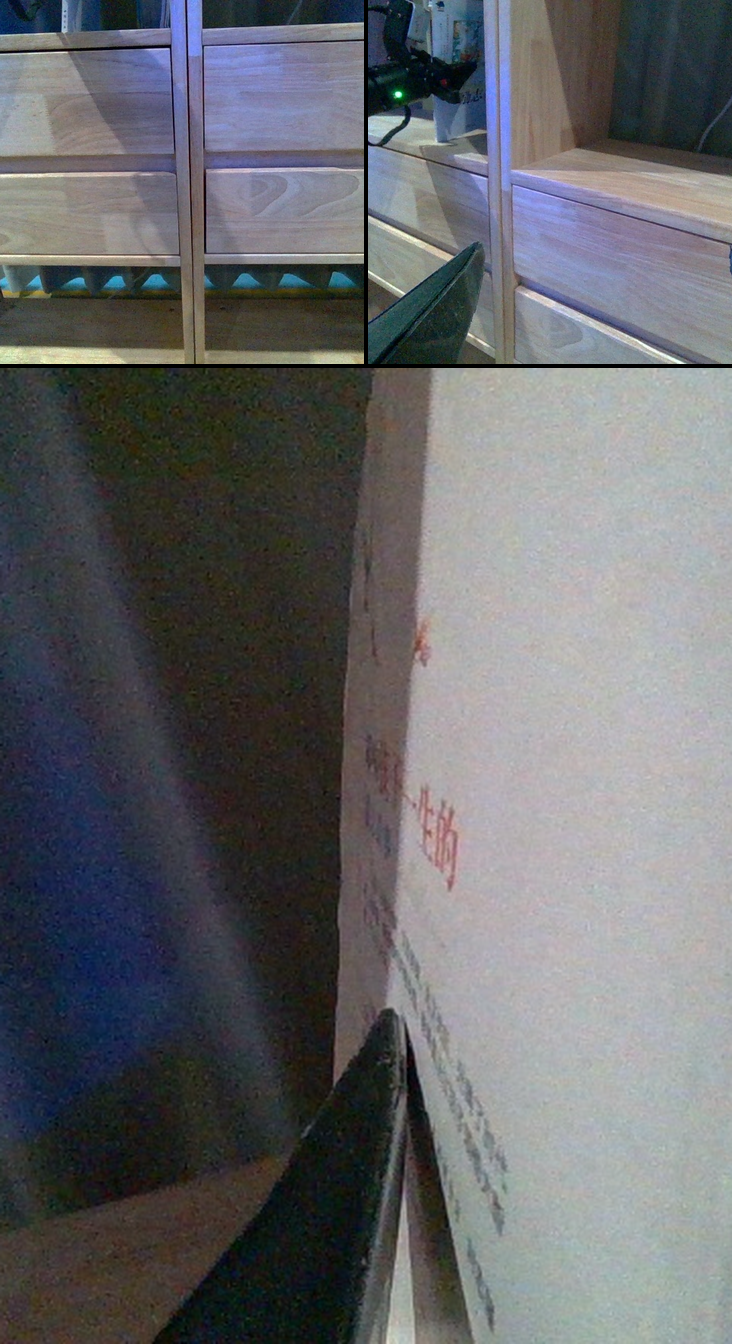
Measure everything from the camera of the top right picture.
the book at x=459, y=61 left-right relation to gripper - left
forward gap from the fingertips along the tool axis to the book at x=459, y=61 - 14.8 inches
